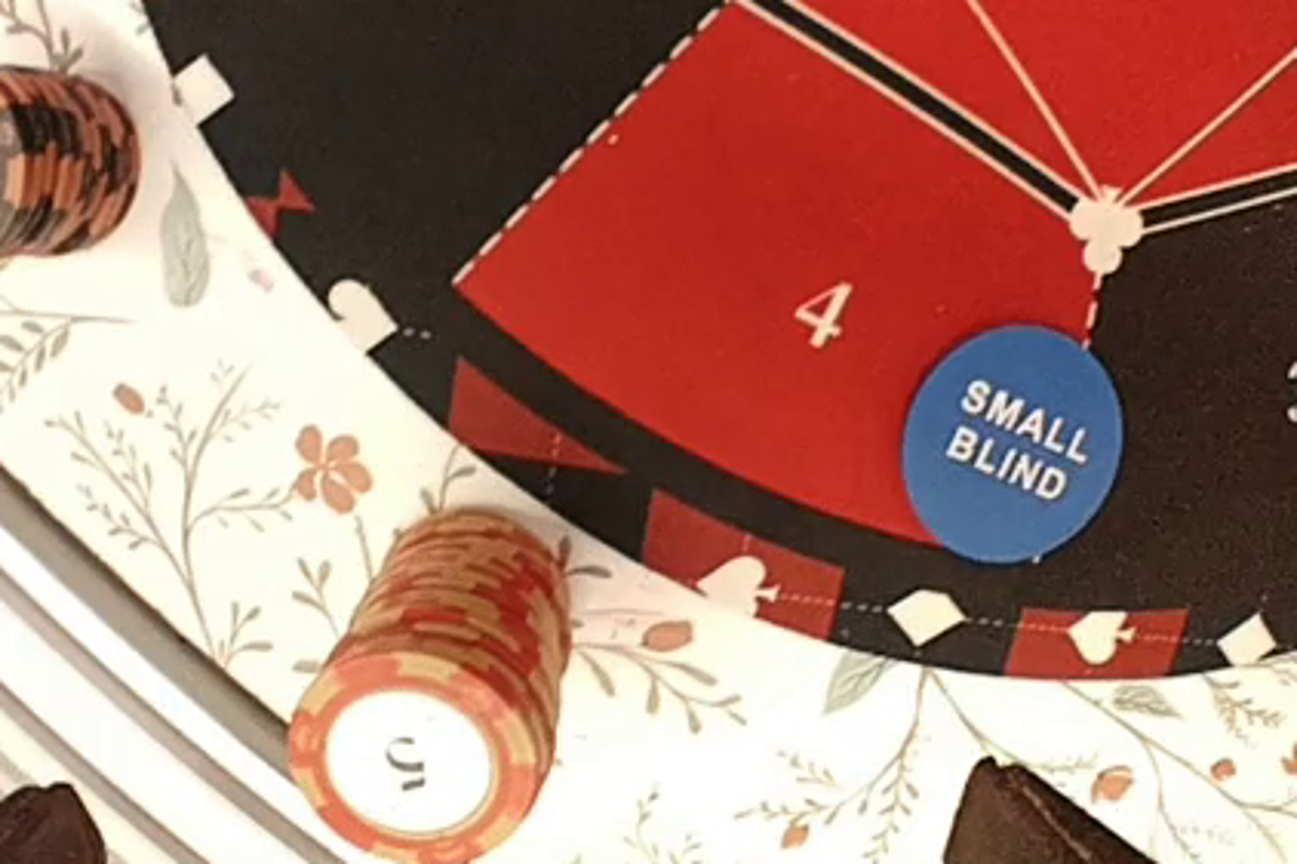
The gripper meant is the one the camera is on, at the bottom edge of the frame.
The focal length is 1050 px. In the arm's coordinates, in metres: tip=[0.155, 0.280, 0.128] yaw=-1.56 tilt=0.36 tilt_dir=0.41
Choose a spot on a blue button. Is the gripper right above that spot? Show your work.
Blue button: pixel (1015, 419)
Going straight down, the gripper lands at: (599, 510)
Offset right in the picture ≈ 0.084 m
Offset up in the picture ≈ 0.018 m
Picture right, in the arm's axes = (cos(yaw), sin(yaw)) = (cos(-1.56), sin(-1.56)) = (0.011, -1.000)
Picture up, in the arm's axes = (-sin(yaw), cos(yaw)) = (1.000, 0.011)
Move = offset right * picture right + offset up * picture up = 0.084 * (0.011, -1.000) + 0.018 * (1.000, 0.011) = (0.019, -0.084) m
Target = tip + move = (0.155, 0.280) + (0.019, -0.084) = (0.174, 0.196) m
Length of the move = sqrt(0.019^2 + (-0.084)^2) = 0.086 m
Lined up (within 0.02 m)? 0.086 >= 0.02, so no
